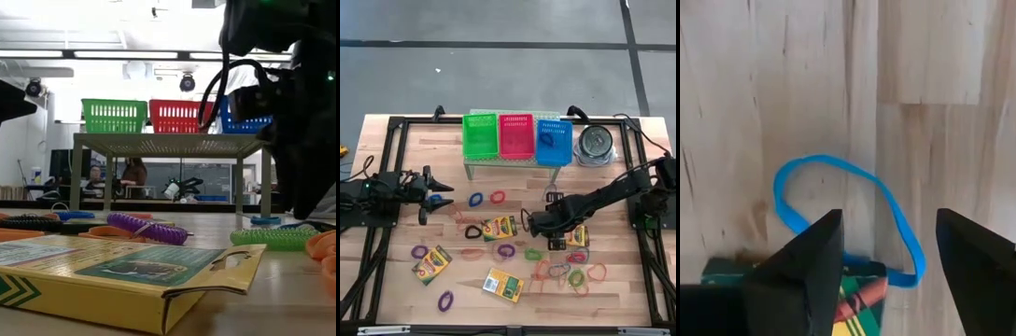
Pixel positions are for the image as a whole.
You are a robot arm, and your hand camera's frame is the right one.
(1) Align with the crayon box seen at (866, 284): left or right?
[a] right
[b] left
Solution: b
